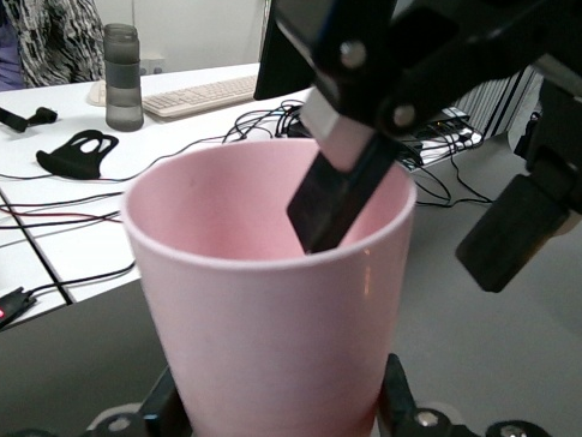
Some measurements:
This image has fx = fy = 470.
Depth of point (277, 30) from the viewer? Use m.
0.852 meters
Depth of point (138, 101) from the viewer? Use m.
1.029 meters
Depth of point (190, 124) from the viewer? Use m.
1.118 meters
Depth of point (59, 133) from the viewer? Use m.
0.991 meters
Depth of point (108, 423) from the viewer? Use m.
0.117 meters
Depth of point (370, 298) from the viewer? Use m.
0.098 meters
